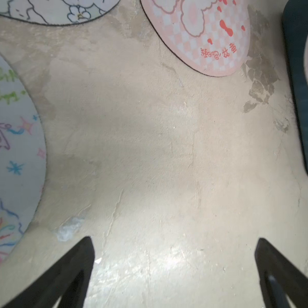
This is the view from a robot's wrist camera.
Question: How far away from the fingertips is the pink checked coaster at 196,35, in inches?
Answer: 8 inches

